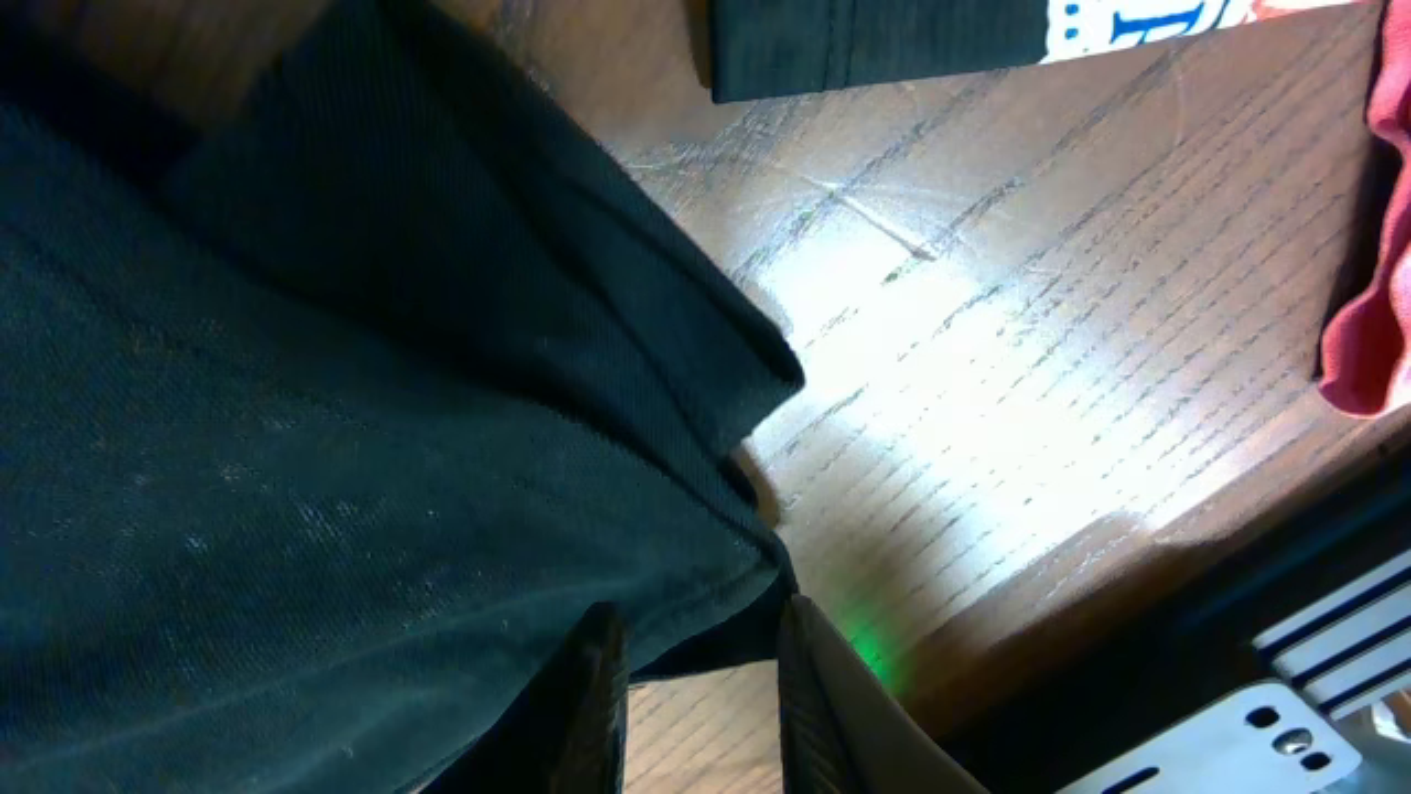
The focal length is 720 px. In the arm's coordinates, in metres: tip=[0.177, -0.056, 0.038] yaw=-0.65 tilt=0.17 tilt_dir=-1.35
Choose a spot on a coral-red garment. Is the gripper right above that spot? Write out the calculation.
Coral-red garment: pixel (1363, 387)
Where the gripper would land: (666, 447)
Gap right in the picture ≈ 0.142 m
Gap up in the picture ≈ 0.006 m
Picture right, in the arm's axes = (cos(yaw), sin(yaw)) = (cos(-0.65), sin(-0.65)) = (0.796, -0.605)
Picture up, in the arm's axes = (-sin(yaw), cos(yaw)) = (0.605, 0.796)
Move = gap right * picture right + gap up * picture up = 0.142 * (0.796, -0.605) + 0.006 * (0.605, 0.796) = (0.117, -0.081) m
Goal = tip + move = (0.177, -0.056) + (0.117, -0.081) = (0.294, -0.137) m
Length of the move = sqrt(0.117^2 + (-0.081)^2) = 0.142 m
Lined up (within 0.02 m)? 0.142 >= 0.02, so no
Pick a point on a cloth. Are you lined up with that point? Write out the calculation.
Cloth: pixel (393, 376)
Where the gripper would land: (666, 447)
Gap right in the picture ≈ -0.045 m
Gap up in the picture ≈ 0.021 m
Picture right, in the arm's axes = (cos(yaw), sin(yaw)) = (cos(-0.65), sin(-0.65)) = (0.796, -0.605)
Picture up, in the arm's axes = (-sin(yaw), cos(yaw)) = (0.605, 0.796)
Move = gap right * picture right + gap up * picture up = -0.045 * (0.796, -0.605) + 0.021 * (0.605, 0.796) = (-0.023, 0.044) m
Goal = tip + move = (0.177, -0.056) + (-0.023, 0.044) = (0.154, -0.012) m
Length of the move = sqrt((-0.023)^2 + 0.044^2) = 0.050 m
Lined up (within 0.02 m)? 0.050 >= 0.02, so no
